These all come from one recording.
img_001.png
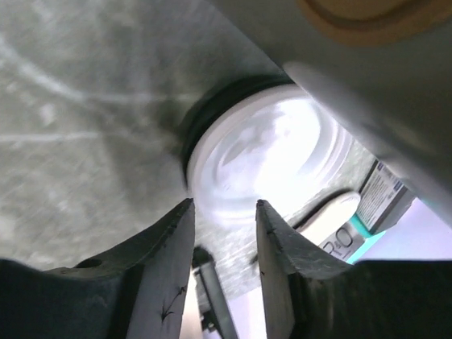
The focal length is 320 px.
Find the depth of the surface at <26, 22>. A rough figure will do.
99 mm
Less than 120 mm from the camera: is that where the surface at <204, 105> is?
nope
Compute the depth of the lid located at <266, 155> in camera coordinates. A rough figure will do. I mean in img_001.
197 mm
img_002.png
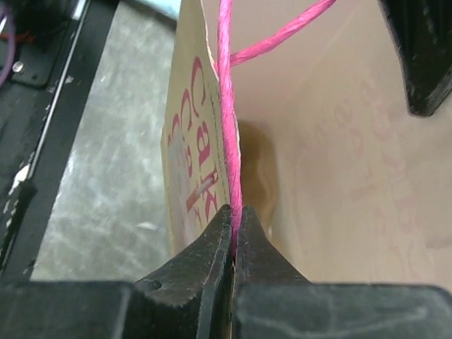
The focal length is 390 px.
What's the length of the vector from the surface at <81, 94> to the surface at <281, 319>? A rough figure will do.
552 mm
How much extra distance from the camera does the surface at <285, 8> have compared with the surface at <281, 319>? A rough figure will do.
236 mm
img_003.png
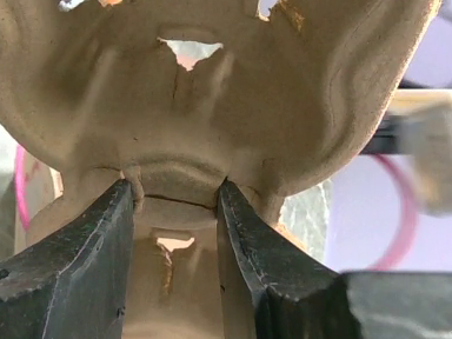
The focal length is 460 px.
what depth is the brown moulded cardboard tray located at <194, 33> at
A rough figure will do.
139 mm
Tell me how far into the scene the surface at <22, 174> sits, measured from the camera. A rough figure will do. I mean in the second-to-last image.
487 mm
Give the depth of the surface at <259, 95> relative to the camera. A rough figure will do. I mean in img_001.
149 mm
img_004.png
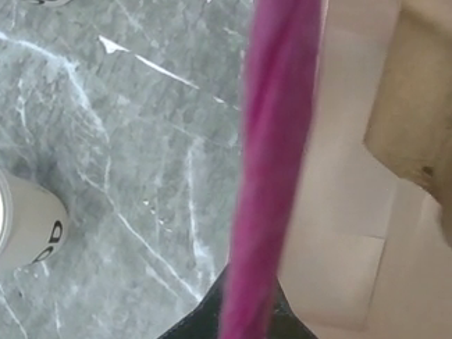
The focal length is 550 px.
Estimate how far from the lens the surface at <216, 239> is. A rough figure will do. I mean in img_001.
288 mm
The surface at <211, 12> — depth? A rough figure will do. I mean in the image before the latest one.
133 mm
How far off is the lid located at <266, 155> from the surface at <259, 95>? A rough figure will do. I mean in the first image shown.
56 mm
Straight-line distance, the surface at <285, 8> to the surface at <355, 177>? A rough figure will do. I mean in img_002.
132 mm
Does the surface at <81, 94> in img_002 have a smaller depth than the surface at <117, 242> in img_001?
nope
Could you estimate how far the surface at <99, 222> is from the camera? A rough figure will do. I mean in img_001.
189 mm
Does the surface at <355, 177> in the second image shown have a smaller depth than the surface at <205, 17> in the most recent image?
yep
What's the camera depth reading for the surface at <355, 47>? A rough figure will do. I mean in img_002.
270 mm
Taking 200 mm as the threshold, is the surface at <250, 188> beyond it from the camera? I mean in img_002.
yep
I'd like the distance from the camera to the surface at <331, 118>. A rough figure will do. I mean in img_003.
119 mm
